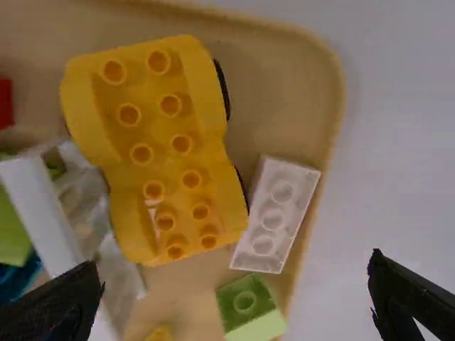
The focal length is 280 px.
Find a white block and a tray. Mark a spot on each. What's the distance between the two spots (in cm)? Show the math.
White block: at (263, 226), depth: about 15.2 cm
Tray: at (284, 93), depth: about 14.2 cm
Difference across the image: about 7.1 cm
Depth difference = 15.2 - 14.2 = 1.0 cm
Distance = sqrt(difference across the image^2 + depth difference^2) = sqrt(7.1^2 + 1.0^2) = 7.2 cm
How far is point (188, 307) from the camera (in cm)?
17.4
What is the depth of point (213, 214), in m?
0.132
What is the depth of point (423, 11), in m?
0.148
